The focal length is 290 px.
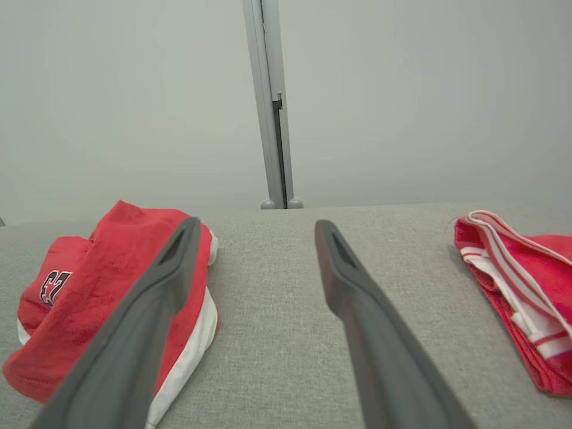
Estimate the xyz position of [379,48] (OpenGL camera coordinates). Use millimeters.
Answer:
(179, 319, -565)

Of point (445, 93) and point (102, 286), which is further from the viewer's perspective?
point (445, 93)

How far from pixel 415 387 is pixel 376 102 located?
63.5cm

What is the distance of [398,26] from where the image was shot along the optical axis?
21.44 inches

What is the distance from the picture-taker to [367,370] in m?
0.07

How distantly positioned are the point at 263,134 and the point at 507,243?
51.7 centimetres

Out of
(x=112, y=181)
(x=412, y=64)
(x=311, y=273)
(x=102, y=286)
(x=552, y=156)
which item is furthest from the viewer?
(x=112, y=181)

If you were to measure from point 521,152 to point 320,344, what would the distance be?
65.5 cm

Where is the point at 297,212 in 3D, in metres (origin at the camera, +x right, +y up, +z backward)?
(0.016, 0.004, -0.448)

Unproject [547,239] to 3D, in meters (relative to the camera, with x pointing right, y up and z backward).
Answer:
(0.252, -0.024, -0.292)

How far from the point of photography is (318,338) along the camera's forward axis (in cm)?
23.3

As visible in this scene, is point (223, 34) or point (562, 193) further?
point (562, 193)

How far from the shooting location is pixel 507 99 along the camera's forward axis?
58.5 cm

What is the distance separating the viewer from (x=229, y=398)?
197 mm

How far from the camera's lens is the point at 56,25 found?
0.59 meters

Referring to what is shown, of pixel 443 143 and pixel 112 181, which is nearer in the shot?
pixel 443 143

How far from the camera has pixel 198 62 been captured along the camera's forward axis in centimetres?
60.9

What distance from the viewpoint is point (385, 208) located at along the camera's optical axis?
1.433 feet

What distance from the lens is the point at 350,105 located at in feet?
2.04

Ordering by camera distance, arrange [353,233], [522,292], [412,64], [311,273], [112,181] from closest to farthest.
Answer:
[522,292] → [311,273] → [353,233] → [412,64] → [112,181]

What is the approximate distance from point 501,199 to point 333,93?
44.8cm

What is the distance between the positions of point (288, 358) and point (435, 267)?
17.5cm

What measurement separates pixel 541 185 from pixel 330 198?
45.3cm
